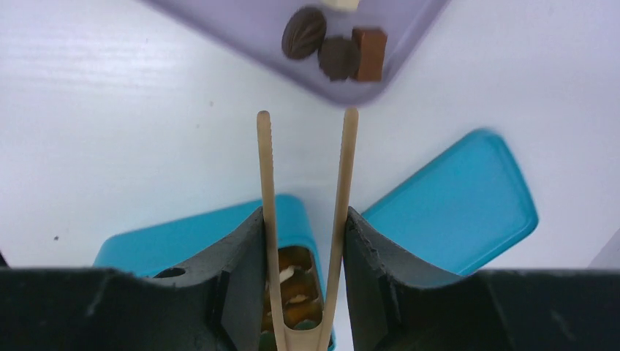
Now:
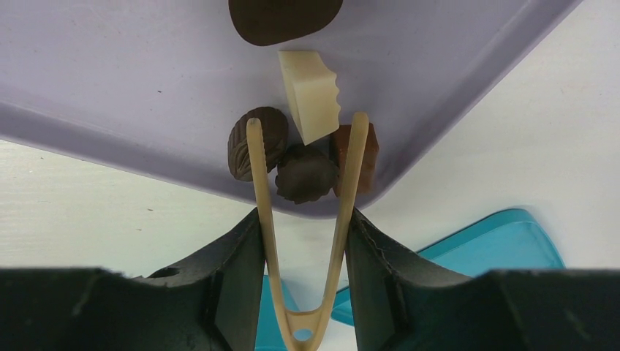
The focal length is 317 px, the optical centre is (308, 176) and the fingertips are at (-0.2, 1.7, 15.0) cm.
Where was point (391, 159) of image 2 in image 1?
[394, 57]
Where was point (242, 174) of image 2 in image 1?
[295, 50]
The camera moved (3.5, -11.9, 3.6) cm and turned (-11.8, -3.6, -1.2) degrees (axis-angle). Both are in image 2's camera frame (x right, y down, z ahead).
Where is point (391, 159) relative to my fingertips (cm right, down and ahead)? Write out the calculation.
Same point in image 1: (394, 57)
Lens distortion: small
With the camera's turn undone = (394, 57) rotated by (11.8, 3.6, 1.2) degrees = (430, -26)
Shift in y = -26 − 159 = -185 px
Pixels from centre = -26 − 176 = -202 px
Depth = (focal length × move down − pixels from centre × move ahead) ÷ shift = (317 × (-11.9) − (-202) × 3.6) ÷ (-185) = (-3772.3 − (-727.2)) ÷ (-185) = -3045.1 ÷ (-185) = 16.5 cm
Right of the camera = (x − centre x) × depth ÷ focal length = (391 − 308) × 16.5 ÷ 317 = 4.3 cm
Down from the camera = (y − centre y) × depth ÷ focal length = (159 − 176) × 16.5 ÷ 317 = -0.9 cm
Offset = (right, down, depth) − fingertips = (4.3, -0.9, 16.5) − (-0.2, 1.7, 15.0) = (4.5, -2.6, 1.5) cm
Would the fingertips close on that exact spot? no
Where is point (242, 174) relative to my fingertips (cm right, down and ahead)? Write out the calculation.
Same point in image 1: (295, 50)
Lens distortion: small
With the camera's turn undone = (295, 50) rotated by (11.8, 3.6, 1.2) degrees = (318, -34)
Shift in y = -34 − 174 = -208 px
Pixels from centre = -34 − 176 = -210 px
Depth = (focal length × move down − pixels from centre × move ahead) ÷ shift = (317 × (-11.9) − (-210) × 3.6) ÷ (-208) = (-3772.3 − (-756)) ÷ (-208) = -3016.3 ÷ (-208) = 14.5 cm
Right of the camera = (x − centre x) × depth ÷ focal length = (242 − 308) × 14.5 ÷ 317 = -3.0 cm
Down from the camera = (y − centre y) × depth ÷ focal length = (174 − 176) × 14.5 ÷ 317 = -0.1 cm
Offset = (right, down, depth) − fingertips = (-3.0, -0.1, 14.5) − (-0.2, 1.7, 15.0) = (-2.8, -1.8, -0.5) cm
Would the fingertips close on that exact spot? maybe
